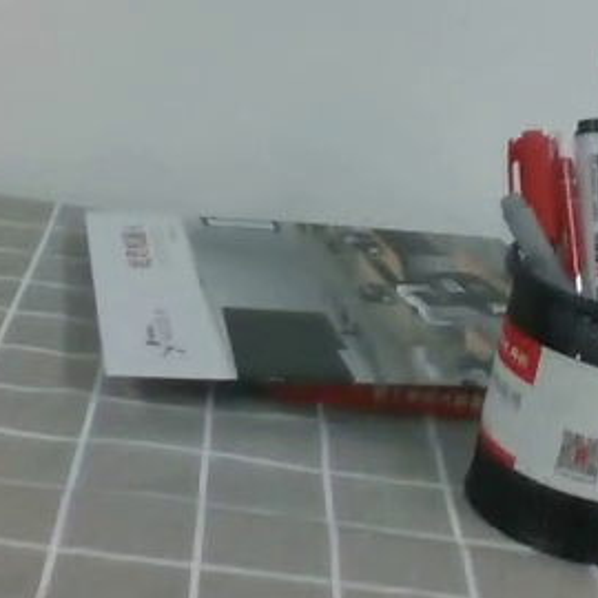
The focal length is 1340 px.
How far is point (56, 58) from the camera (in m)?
0.756
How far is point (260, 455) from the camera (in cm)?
53.7
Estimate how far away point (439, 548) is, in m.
0.489
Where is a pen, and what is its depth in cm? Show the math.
Position in the image: (539, 255)
Edges: (507, 196), (554, 284)
Span in the image = √((554 − 507)² + (284 − 196)²) = 100 px
True span ≈ 3.6 cm
Distance = focal length × true span / span in the image = 1340 × 3.6 / 100 = 48.2 cm
